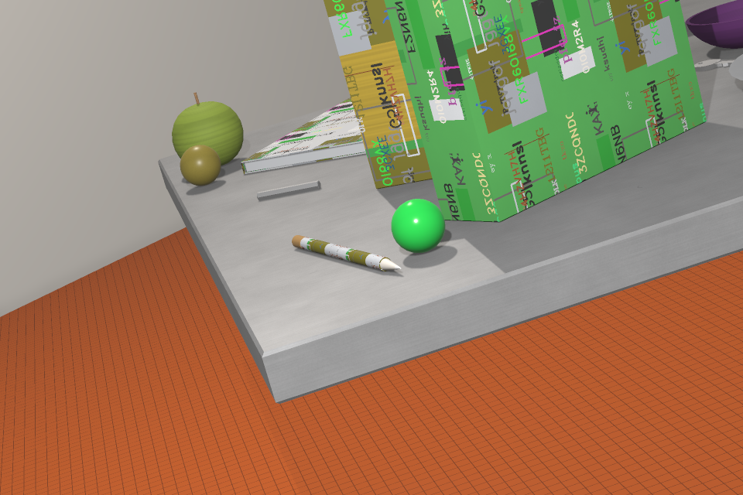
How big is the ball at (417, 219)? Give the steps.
Physical size ≈ 3.1 cm
Endpoints: (417, 199), (417, 252)
Size in the image = 252 − 199 = 53 px
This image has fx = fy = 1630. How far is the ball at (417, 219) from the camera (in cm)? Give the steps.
Depth = focal length × physical size ÷ size in the image = 1630 × 3.1 ÷ 53 = 95.3 cm
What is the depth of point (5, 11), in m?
4.338
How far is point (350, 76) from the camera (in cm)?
114.2
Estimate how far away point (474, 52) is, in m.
0.963
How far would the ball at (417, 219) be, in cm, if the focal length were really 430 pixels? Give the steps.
Depth = focal length × physical size ÷ size in the image = 430 × 3.1 ÷ 53 = 25.2 cm
